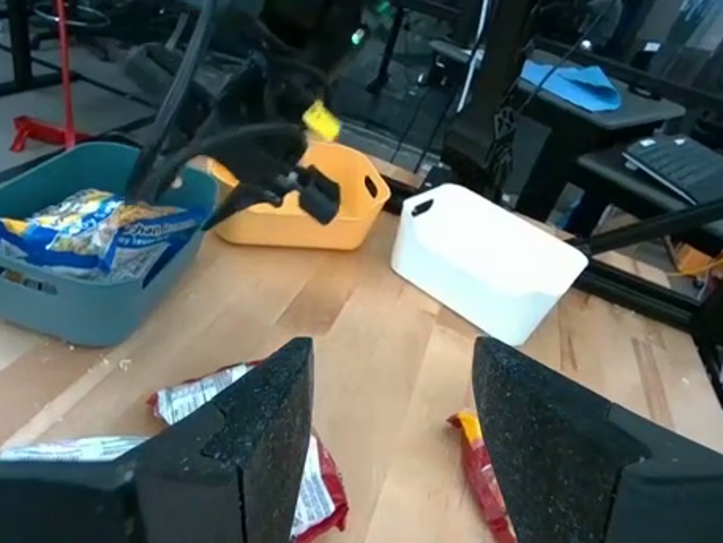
Relative to the teal bin at (41, 286), the white bin at (490, 262) is on the right in the image.
Pushing the white bin at (490, 262) to the teal bin at (41, 286) moves it, in depth from the camera, closer
